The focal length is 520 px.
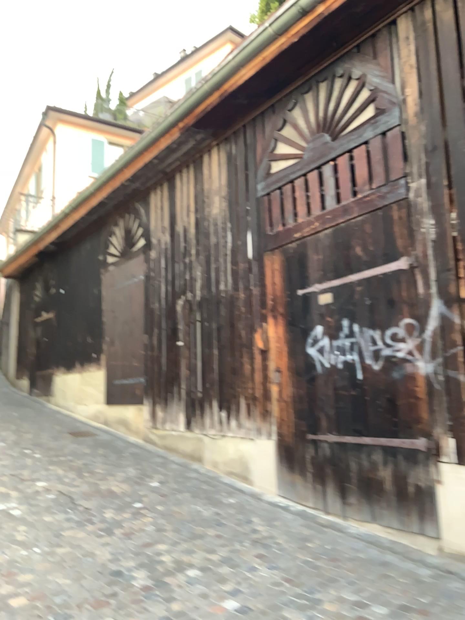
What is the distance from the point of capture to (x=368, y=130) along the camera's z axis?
4.50 m

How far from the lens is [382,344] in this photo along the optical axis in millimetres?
4262

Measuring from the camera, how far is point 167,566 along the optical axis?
3564 millimetres

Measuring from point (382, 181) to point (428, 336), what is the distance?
1.36 m

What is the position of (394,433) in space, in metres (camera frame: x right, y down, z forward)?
(1.28, 0.99, 4.13)

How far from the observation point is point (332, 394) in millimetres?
4703

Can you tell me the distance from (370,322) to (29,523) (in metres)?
3.30

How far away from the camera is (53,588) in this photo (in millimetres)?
3230

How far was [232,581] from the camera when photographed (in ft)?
11.1

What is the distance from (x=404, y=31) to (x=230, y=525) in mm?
4309

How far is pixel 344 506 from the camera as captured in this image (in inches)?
178

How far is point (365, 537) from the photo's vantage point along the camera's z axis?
4.16 m

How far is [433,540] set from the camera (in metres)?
3.81

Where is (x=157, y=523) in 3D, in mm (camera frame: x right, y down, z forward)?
(-642, 1815, 4410)

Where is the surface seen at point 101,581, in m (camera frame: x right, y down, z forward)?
(-0.84, 1.74, 3.33)

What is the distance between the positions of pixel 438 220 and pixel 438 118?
0.78m

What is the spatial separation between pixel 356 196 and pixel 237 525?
301cm

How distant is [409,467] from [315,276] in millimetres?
1885
